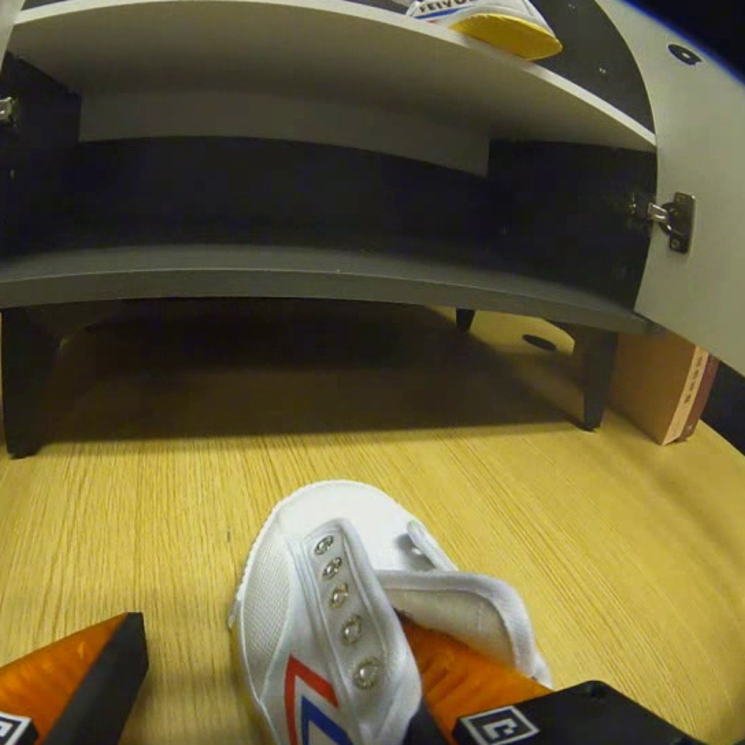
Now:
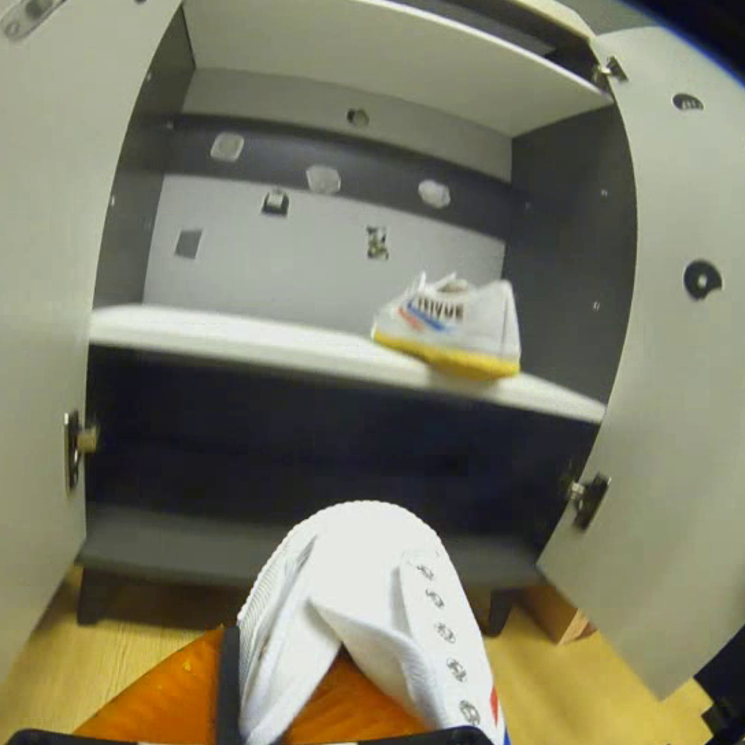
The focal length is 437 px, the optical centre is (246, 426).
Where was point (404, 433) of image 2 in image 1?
[417, 197]
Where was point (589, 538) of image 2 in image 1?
[694, 262]
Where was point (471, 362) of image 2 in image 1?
[506, 19]
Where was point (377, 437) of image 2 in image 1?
[386, 200]
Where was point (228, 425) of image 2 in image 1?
[198, 192]
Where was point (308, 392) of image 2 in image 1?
[294, 146]
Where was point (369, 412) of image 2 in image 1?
[371, 170]
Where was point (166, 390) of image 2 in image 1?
[115, 163]
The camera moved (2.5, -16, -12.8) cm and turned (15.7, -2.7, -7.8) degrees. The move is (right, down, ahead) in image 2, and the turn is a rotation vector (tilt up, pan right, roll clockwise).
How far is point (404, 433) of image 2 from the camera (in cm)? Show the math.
In image 1: (417, 197)
Lens distortion: too large to triangulate
Estimated depth ≈ 59.1 cm
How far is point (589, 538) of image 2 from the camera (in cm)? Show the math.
In image 1: (694, 262)
Lens distortion: too large to triangulate
Estimated depth ≈ 30.2 cm
